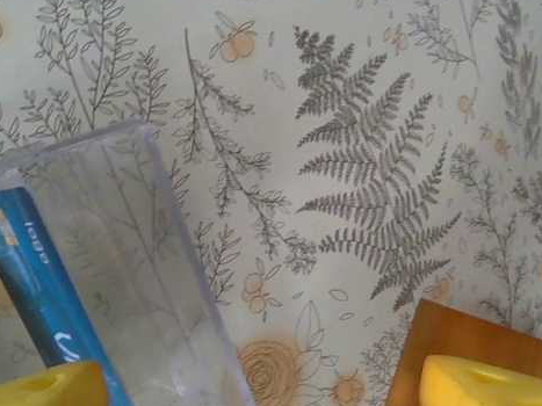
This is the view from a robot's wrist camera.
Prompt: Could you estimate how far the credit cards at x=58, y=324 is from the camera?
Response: The range from the camera to the credit cards at x=58, y=324 is 5.0 in.

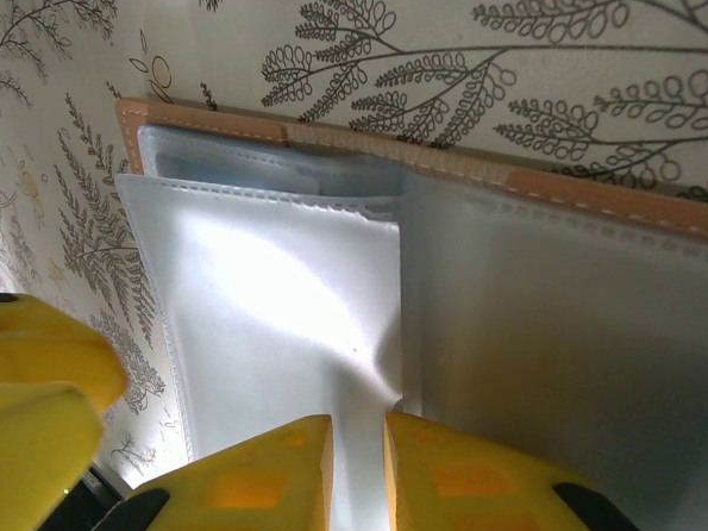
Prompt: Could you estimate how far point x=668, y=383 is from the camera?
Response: The range from the camera to point x=668, y=383 is 2.4 in.

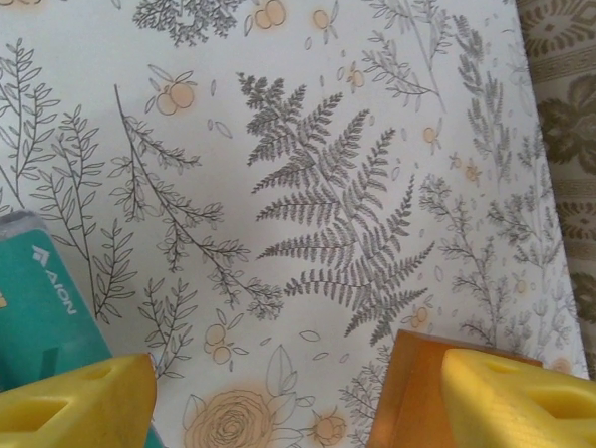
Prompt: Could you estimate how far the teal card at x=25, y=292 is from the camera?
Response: The range from the camera to the teal card at x=25, y=292 is 3.7 in.

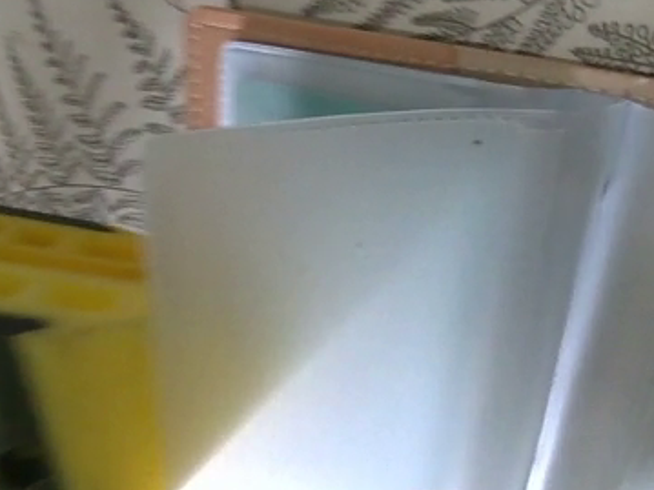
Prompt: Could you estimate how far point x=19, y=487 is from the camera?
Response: The range from the camera to point x=19, y=487 is 3.5 in.

